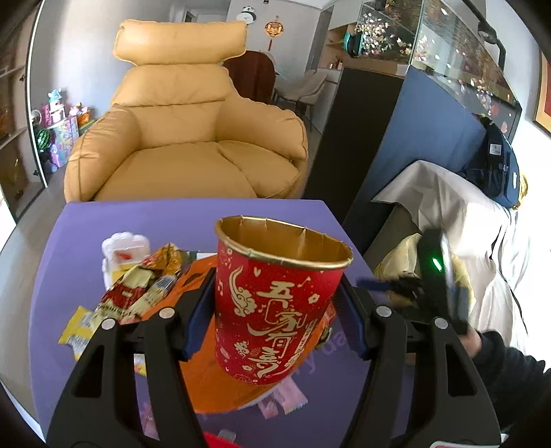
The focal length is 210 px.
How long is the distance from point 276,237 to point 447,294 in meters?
0.172

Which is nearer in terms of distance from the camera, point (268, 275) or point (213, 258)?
point (268, 275)

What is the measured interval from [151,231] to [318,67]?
380.8cm

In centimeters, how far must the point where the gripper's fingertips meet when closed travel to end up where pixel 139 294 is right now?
14.3

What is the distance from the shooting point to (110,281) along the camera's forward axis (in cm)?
15.5

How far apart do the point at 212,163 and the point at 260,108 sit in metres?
0.274

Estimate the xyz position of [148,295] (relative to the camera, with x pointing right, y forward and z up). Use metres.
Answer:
(-0.120, 0.170, -0.072)

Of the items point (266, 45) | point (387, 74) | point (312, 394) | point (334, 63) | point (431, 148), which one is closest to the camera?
point (312, 394)

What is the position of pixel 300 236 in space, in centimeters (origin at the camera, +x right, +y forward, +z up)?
(1.6, 12.4, -0.9)

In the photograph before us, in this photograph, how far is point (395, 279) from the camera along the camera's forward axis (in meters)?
0.248

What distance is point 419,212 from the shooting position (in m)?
0.521

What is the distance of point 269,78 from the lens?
1.692 meters

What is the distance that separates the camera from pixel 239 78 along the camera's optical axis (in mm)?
1604

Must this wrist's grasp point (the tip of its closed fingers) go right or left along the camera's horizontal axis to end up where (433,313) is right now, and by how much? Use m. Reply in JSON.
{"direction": "right", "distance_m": 0.157}

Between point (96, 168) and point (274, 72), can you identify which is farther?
point (274, 72)

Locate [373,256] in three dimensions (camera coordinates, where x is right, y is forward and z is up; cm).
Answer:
(40.5, 78.1, -14.7)

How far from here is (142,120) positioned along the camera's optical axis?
0.641 meters

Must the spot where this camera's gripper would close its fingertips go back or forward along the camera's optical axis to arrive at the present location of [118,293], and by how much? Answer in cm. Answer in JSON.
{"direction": "forward", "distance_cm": 2.2}

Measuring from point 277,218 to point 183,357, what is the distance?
12.97 inches

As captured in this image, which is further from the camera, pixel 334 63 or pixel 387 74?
pixel 334 63

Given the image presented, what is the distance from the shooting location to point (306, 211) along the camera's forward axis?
424mm

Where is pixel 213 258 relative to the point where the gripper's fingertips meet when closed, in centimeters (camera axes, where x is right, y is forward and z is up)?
(-5.1, 4.5, 0.2)

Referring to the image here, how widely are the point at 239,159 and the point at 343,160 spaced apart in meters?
0.407

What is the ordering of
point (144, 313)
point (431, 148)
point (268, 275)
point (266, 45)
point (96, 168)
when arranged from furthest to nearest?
1. point (266, 45)
2. point (431, 148)
3. point (96, 168)
4. point (144, 313)
5. point (268, 275)

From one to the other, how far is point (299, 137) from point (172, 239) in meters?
0.480

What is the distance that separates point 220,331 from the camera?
9.3 centimetres

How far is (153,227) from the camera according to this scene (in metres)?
0.293
